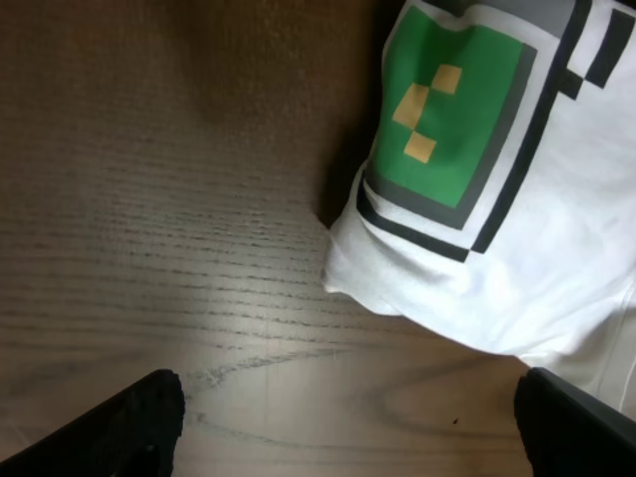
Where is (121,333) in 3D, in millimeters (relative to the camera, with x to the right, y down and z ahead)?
(-95, 46, 217)

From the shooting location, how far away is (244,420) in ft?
0.820

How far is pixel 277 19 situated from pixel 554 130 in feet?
0.378

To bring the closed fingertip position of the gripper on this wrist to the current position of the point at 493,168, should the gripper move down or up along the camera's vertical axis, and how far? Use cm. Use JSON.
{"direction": "up", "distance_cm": 5.8}

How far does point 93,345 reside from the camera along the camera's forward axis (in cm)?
21.7

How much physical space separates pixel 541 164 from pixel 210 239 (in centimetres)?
14.4

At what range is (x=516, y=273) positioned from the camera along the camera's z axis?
17.0 centimetres

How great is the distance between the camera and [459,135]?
0.472 feet

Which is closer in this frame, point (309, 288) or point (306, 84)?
point (306, 84)

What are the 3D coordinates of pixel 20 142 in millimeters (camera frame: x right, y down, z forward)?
(-117, -38, 179)

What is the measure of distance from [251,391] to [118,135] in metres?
0.148

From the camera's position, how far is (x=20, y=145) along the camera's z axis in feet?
0.587

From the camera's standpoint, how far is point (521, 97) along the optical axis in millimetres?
138

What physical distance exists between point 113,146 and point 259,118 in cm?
6.1

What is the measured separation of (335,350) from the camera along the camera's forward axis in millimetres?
242

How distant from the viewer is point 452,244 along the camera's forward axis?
0.159 m

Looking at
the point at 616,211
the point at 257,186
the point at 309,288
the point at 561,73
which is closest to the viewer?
the point at 561,73

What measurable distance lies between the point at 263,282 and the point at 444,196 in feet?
0.346

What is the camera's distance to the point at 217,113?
18.5cm

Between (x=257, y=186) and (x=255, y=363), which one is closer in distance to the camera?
(x=257, y=186)

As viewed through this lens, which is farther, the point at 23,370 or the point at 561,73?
the point at 23,370

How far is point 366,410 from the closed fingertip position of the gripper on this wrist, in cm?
18.4

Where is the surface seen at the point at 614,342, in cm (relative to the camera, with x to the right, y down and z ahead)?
(14.4, 5.1, 19.6)

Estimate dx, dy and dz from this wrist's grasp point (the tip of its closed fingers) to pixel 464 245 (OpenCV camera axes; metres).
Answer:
(0.049, -0.031, 0.064)

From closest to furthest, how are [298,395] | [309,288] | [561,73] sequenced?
[561,73] < [309,288] < [298,395]

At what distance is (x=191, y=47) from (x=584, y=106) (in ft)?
0.492

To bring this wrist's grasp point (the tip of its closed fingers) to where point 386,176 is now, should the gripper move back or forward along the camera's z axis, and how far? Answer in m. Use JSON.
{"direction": "forward", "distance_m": 0.059}
